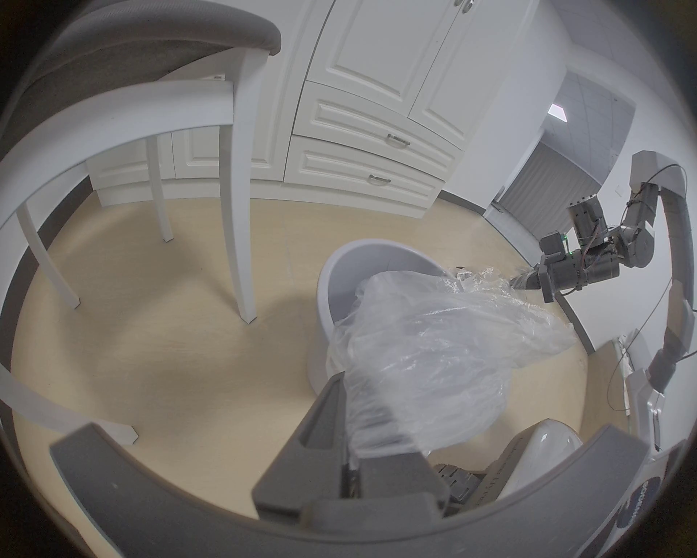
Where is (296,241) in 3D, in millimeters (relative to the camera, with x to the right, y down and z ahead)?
(-165, -122, 574)

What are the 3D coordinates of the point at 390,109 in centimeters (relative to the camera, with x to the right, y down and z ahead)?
(15.1, -61.2, 52.1)

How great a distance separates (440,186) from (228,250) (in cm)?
103.3

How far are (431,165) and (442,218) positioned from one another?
1.885ft

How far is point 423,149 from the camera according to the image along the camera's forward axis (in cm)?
68.3

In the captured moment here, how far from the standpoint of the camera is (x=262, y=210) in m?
0.626

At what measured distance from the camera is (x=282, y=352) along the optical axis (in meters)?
0.345

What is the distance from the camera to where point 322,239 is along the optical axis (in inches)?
24.52

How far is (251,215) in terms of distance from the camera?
0.592 m

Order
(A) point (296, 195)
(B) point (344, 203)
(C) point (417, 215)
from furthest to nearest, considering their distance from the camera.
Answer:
(C) point (417, 215) > (B) point (344, 203) > (A) point (296, 195)

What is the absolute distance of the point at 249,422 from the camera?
0.796 feet

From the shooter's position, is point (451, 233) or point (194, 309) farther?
point (451, 233)

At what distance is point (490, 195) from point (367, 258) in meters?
2.510

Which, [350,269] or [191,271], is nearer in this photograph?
[350,269]

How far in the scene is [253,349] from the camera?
32.9 centimetres

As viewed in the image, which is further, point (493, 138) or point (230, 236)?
point (493, 138)

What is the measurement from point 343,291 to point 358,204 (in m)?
0.696

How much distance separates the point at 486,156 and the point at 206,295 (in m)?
2.299

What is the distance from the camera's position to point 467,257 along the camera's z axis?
950 millimetres

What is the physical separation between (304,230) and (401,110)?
0.582 m

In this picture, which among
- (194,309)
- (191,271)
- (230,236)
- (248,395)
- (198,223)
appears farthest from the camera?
(198,223)

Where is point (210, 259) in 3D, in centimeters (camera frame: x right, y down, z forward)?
(-35.9, -5.2, 42.2)

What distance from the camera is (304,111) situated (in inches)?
18.25
